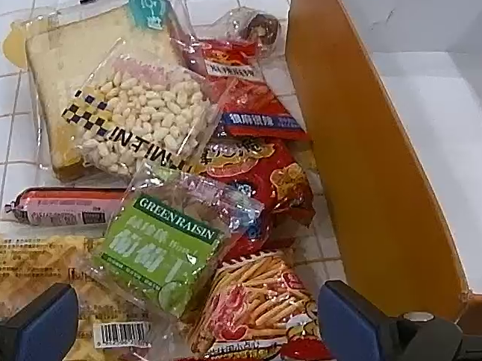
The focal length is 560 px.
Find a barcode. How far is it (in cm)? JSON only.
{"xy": [109, 333], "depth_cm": 26.1}
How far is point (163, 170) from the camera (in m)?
0.306
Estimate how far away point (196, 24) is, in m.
0.475
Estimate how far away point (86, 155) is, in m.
0.328
